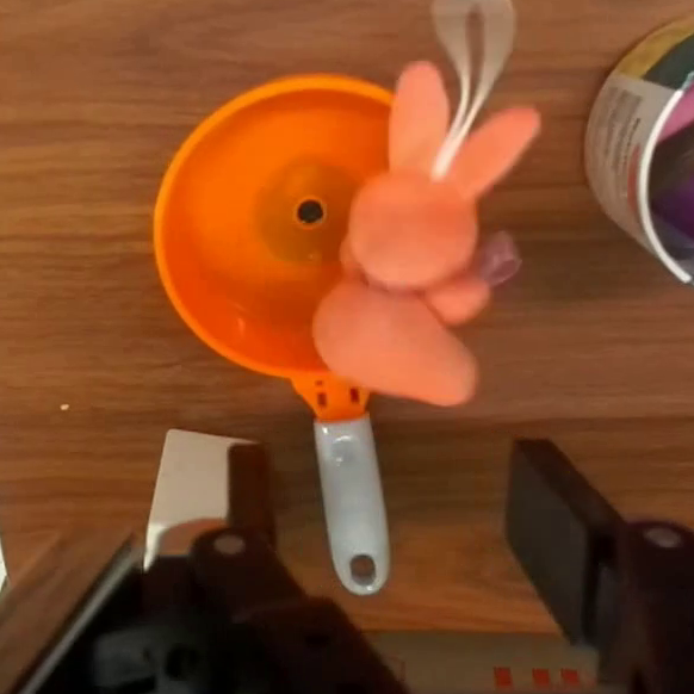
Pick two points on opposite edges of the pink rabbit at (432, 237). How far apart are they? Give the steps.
Actual span ≈ 4.8 cm
Edge pixels: (351, 211), (516, 265)
Span in the image = √((516 − 351)² + (265 − 211)²) = 174 px
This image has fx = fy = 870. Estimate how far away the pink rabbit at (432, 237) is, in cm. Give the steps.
Depth = focal length × actual span / span in the image = 870 × 4.8 / 174 = 24.0 cm
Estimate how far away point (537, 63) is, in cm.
25.2
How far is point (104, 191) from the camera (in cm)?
28.1
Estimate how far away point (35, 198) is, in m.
0.285
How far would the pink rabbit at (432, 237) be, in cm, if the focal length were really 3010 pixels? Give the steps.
Depth = focal length × actual span / span in the image = 3010 × 4.8 / 174 = 83.0 cm
